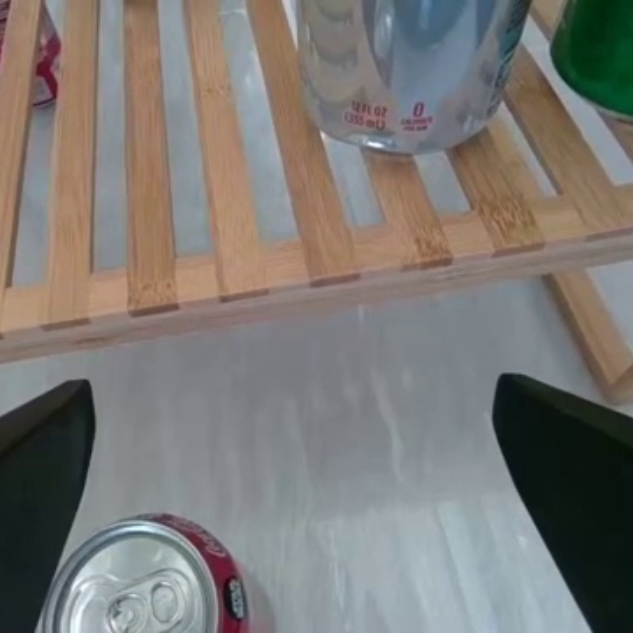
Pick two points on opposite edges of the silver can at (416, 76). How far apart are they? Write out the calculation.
True span ~ 6.1 cm
Edges: (301, 76), (507, 76)
Apparent span = 507 - 301 = 206 px
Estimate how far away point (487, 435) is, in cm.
30.1
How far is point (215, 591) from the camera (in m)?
0.169
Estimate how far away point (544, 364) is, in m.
0.318
